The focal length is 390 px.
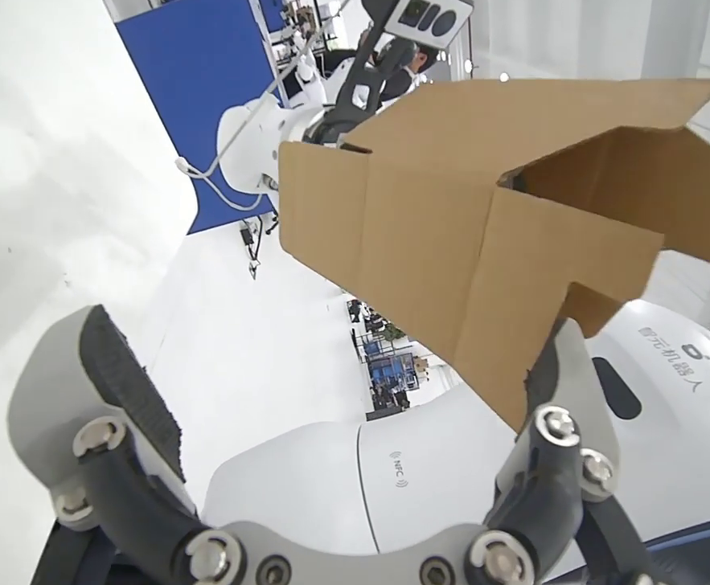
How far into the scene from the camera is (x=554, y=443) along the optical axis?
77 mm

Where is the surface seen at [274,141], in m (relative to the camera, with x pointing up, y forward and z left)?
(0.123, 0.317, 0.066)

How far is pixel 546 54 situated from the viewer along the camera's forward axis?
16.851 ft

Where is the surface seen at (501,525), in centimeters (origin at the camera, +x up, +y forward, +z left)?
(-4.0, 6.4, -2.5)

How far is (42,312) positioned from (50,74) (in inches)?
9.84

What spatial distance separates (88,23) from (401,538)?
680 mm

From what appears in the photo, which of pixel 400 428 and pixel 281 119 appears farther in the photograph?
pixel 400 428

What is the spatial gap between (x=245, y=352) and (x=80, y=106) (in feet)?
7.946

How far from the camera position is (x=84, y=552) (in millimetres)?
66

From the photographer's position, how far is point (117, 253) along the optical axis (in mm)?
410

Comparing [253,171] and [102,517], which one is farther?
[253,171]

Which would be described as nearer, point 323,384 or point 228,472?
point 228,472

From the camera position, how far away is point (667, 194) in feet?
0.474

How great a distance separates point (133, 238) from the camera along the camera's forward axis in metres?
0.445

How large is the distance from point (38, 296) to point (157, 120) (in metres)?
0.388

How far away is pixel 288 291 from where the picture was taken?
13.627ft

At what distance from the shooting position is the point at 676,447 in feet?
0.980

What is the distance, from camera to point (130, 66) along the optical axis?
53.2cm

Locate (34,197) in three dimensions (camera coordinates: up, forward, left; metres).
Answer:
(0.081, 0.316, 0.272)

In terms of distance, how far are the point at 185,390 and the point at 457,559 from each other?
2.017 m

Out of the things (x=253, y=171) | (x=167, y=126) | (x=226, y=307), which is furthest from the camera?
(x=226, y=307)

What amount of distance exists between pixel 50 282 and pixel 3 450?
13.8cm

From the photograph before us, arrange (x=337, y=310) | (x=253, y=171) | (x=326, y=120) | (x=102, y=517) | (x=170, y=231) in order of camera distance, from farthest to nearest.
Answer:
(x=337, y=310)
(x=170, y=231)
(x=253, y=171)
(x=326, y=120)
(x=102, y=517)
